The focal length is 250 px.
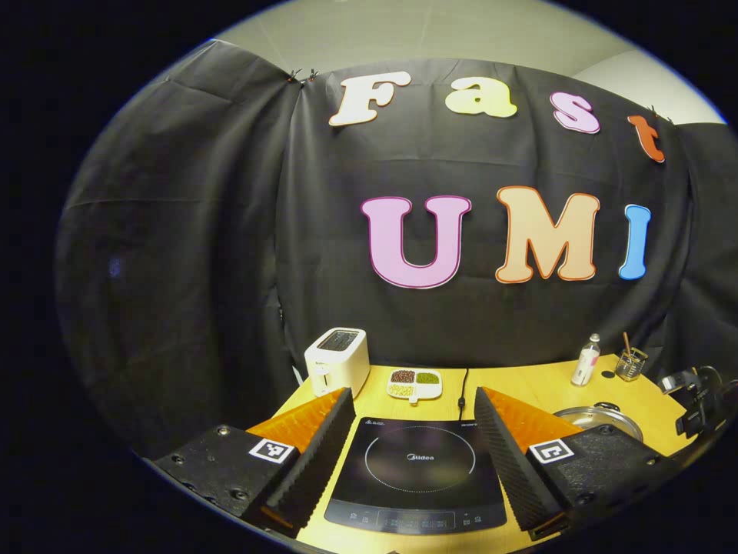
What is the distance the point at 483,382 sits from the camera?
1.949 feet

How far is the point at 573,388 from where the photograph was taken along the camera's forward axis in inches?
17.85

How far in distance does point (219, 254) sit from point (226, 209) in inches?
5.49

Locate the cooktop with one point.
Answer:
[419, 468]

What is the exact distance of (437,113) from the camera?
0.552m

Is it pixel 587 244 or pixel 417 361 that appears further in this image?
pixel 417 361

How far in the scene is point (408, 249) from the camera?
0.668 m

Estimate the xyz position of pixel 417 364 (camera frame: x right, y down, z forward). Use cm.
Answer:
(14.5, 31.9, 73.1)

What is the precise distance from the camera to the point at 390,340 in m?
0.740

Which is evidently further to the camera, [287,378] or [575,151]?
[287,378]

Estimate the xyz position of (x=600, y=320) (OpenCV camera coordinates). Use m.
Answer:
(0.749, 0.164, 0.524)

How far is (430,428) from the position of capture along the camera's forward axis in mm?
394

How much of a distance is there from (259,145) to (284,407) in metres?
0.866

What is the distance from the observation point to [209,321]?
54.8 centimetres

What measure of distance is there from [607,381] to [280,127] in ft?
4.716

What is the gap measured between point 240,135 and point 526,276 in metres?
0.964

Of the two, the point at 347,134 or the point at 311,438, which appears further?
the point at 347,134

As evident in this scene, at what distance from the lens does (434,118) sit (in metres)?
0.559
